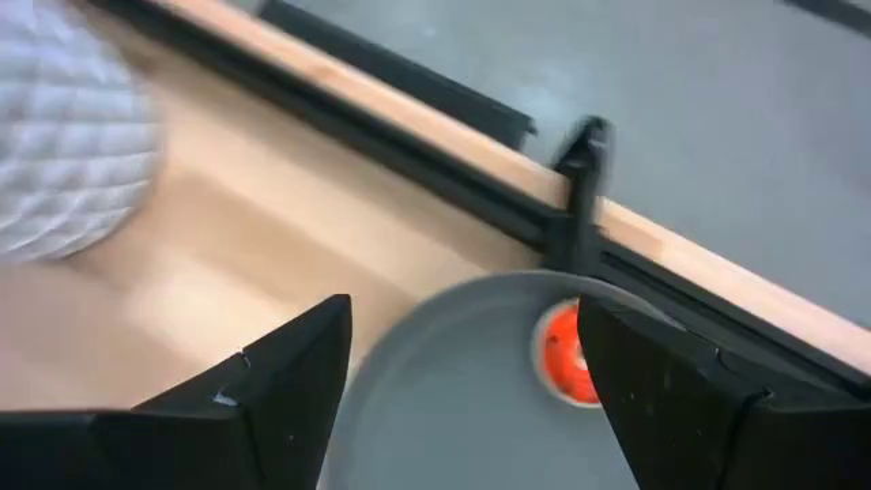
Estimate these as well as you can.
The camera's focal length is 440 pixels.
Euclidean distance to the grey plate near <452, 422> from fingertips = 5 inches
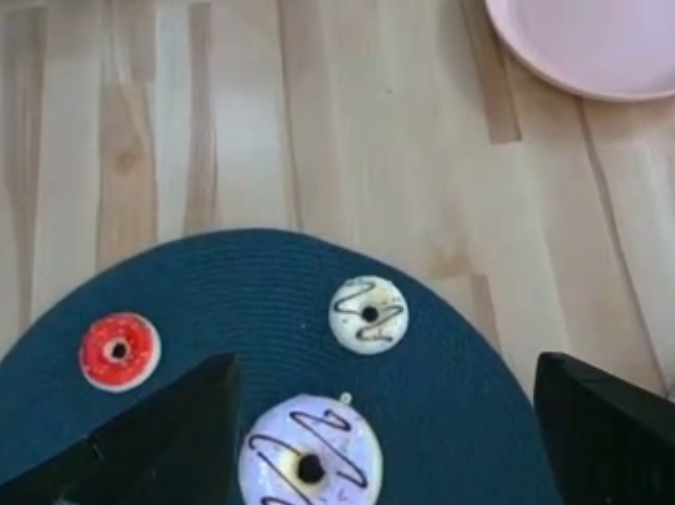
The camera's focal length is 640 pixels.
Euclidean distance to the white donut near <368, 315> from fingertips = 12 inches
